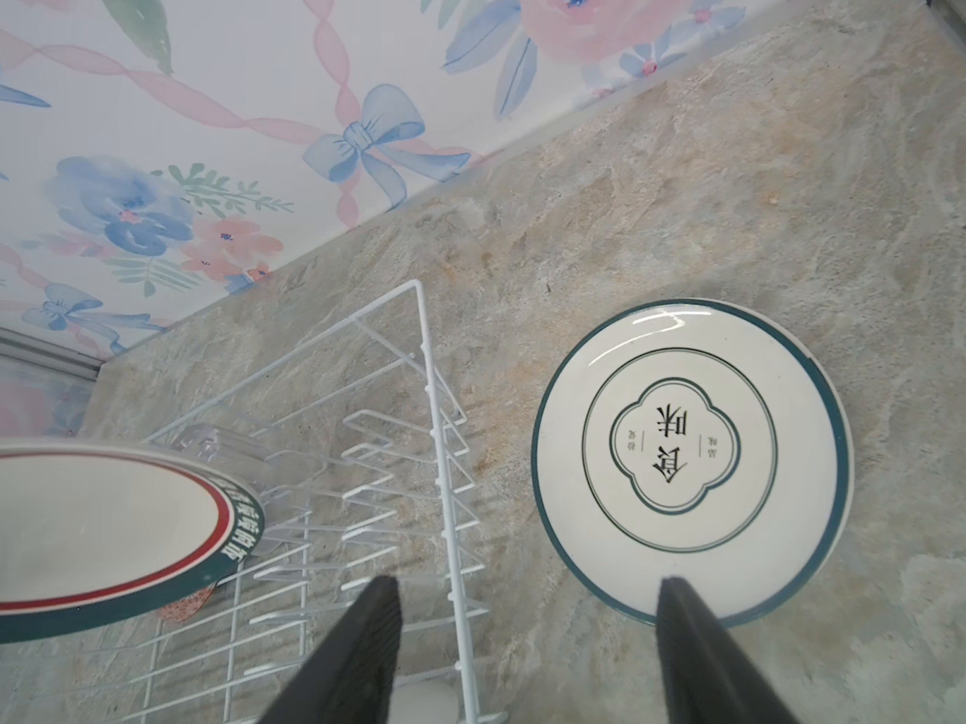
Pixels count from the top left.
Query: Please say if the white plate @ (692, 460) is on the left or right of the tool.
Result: right
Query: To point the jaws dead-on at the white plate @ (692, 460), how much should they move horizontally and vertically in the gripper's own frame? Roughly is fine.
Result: right by 10 centimeters; down by 11 centimeters
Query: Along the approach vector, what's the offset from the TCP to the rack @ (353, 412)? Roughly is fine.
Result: approximately 32 centimeters
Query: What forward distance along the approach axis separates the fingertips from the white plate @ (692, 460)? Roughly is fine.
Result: approximately 16 centimeters
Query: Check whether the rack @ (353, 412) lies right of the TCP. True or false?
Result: false
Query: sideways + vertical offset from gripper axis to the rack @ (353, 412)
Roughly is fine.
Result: left by 16 centimeters; down by 18 centimeters
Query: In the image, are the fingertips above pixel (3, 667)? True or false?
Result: true
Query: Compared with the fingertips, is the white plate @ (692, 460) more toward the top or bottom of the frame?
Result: top
